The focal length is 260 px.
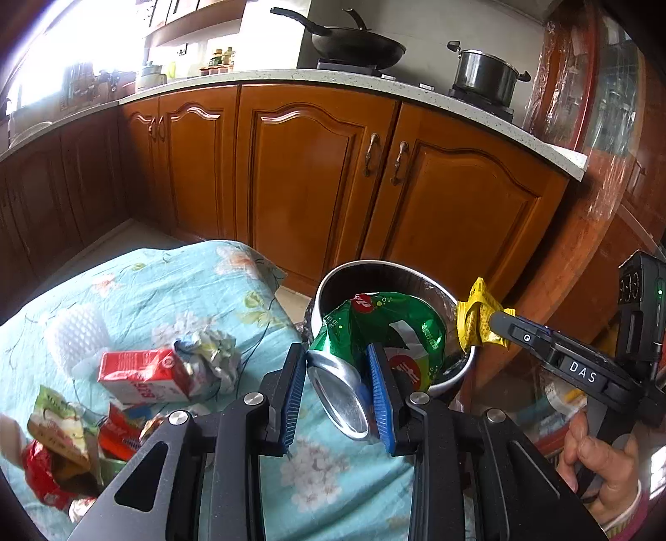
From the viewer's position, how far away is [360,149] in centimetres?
57.6

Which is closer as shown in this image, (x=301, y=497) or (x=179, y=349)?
(x=301, y=497)

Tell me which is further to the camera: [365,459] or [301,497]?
[365,459]

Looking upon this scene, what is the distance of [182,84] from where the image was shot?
59.6 centimetres

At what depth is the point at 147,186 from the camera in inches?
38.55

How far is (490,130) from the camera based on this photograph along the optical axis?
0.418 metres

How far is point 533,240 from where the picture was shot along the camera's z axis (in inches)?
20.52

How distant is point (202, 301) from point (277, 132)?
0.537m

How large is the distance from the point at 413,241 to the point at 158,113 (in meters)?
1.099

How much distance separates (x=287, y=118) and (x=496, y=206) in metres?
0.579

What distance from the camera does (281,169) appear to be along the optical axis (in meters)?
0.692

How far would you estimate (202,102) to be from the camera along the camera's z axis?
0.625 metres

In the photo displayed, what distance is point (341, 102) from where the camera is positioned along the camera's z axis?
0.514 meters

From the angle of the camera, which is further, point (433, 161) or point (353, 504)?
point (433, 161)

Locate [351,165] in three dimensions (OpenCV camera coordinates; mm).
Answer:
(42, -296, 613)

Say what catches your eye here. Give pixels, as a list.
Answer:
- red packet (40, 475)

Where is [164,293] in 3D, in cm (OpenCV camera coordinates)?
(-24.1, 1.5, 31.1)

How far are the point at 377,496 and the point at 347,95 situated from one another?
0.714m
